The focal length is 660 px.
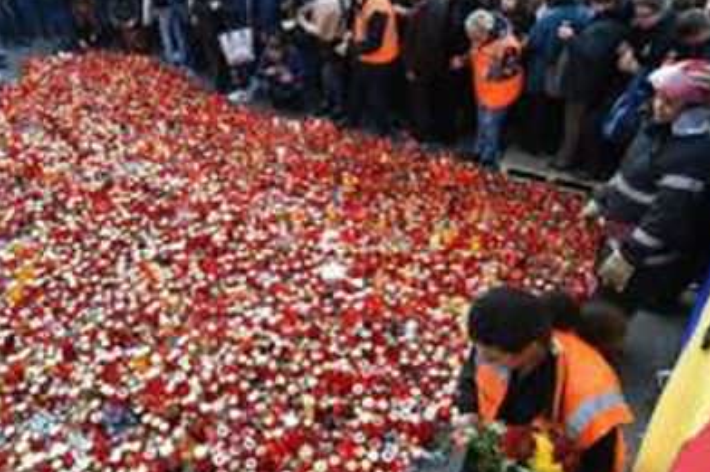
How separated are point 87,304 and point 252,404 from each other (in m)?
1.73

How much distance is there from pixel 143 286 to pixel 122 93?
4525mm

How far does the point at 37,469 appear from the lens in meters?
3.75

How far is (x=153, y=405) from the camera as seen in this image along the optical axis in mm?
4136

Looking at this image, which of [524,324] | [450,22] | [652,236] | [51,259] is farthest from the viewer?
[450,22]

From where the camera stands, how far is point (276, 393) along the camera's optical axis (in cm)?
425

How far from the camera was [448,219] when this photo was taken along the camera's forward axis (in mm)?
6008

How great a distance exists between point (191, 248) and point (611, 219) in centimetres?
331

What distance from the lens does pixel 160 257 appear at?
5510mm

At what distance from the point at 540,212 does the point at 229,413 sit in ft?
11.4

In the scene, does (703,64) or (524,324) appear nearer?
(524,324)

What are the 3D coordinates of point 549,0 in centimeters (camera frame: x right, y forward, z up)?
(183, 647, 225)

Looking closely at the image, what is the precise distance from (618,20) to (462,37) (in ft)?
5.13

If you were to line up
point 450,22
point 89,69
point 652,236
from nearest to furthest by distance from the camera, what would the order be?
1. point 652,236
2. point 450,22
3. point 89,69

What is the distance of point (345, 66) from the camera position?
25.9 ft

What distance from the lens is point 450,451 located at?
4.06 meters

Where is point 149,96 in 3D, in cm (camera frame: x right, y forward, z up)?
(-279, 867, 187)

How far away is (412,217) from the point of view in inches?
239

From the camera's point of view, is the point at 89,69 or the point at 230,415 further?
the point at 89,69

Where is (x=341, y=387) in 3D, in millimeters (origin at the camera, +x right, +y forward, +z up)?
(-104, 4289, -993)

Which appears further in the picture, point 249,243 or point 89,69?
point 89,69

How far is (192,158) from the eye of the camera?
7.09 m

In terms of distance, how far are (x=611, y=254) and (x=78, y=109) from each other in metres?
6.49
